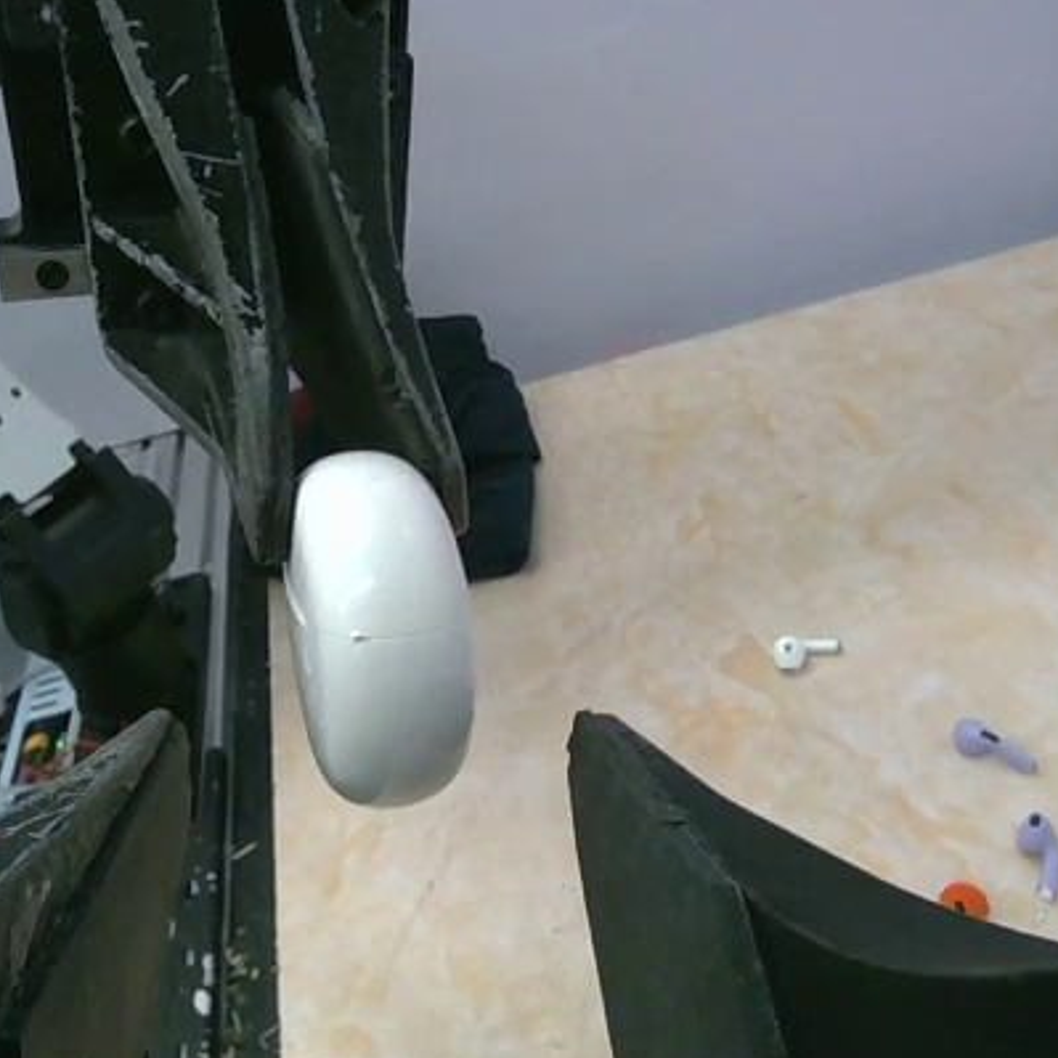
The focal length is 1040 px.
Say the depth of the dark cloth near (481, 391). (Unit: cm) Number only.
67.7
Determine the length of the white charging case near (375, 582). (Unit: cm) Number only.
4.7
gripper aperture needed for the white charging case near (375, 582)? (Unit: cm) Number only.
2.3
